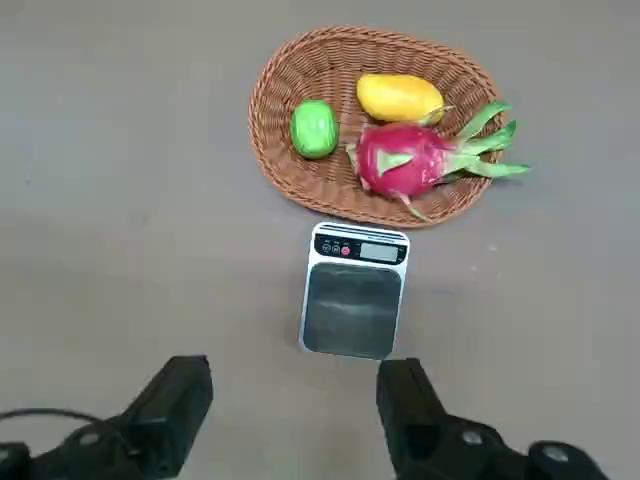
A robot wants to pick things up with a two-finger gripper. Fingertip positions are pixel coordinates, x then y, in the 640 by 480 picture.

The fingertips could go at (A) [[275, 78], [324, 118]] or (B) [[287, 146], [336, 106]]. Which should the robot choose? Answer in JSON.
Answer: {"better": "B", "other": "finger_hits_object"}

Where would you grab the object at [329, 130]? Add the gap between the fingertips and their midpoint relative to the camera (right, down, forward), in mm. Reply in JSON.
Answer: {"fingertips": [[285, 142], [343, 120]], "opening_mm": 86, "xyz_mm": [-12, -156, 535]}

